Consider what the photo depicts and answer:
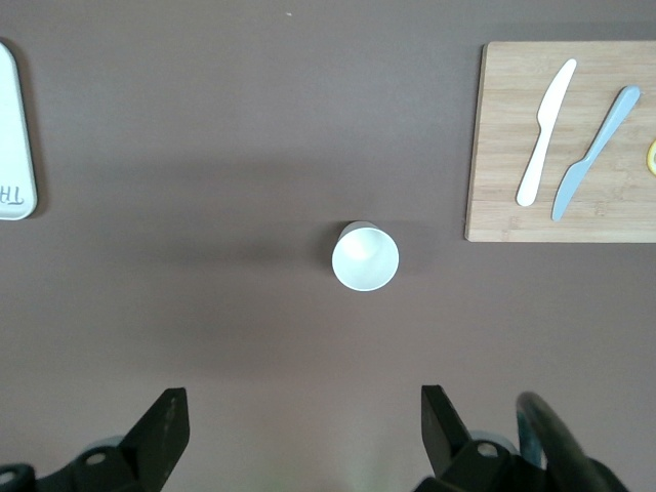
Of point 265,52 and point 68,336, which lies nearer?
point 265,52

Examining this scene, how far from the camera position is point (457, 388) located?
0.60 m

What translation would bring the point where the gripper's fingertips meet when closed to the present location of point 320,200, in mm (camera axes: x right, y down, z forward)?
(-2, -122, 356)

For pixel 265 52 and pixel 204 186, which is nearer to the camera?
pixel 265 52

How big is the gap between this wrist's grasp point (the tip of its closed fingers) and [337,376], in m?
0.45

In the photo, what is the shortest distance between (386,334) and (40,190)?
1.670 feet

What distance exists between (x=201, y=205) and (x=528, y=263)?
44.9 centimetres

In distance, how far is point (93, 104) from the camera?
486 millimetres

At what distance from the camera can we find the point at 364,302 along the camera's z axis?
1.839ft

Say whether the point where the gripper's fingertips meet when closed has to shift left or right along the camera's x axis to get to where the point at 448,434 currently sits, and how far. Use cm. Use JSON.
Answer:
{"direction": "right", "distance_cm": 4.5}

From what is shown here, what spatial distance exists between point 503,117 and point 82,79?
1.685 ft

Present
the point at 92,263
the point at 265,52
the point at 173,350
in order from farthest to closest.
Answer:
the point at 173,350, the point at 92,263, the point at 265,52

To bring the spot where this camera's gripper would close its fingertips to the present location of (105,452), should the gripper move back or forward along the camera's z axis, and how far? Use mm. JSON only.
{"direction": "back", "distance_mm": 57}

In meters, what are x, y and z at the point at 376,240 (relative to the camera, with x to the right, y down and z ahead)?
(0.058, -0.009, 0.500)

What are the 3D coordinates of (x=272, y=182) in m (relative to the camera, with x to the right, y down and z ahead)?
(-0.075, -0.084, 0.513)

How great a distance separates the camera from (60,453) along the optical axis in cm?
63.7

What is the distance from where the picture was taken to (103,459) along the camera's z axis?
10.2 cm

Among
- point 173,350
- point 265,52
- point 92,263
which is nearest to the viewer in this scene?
point 265,52

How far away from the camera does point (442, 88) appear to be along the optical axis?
47.9 centimetres

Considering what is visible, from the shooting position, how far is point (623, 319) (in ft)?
1.85

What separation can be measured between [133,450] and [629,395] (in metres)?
0.73

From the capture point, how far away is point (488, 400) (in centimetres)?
60.5

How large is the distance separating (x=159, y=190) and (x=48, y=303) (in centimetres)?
24.3

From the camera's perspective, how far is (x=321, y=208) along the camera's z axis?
523 mm

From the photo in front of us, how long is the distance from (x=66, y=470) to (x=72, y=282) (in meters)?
0.54

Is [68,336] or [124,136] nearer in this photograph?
[124,136]

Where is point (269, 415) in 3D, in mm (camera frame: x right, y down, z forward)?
(-95, 261, 614)
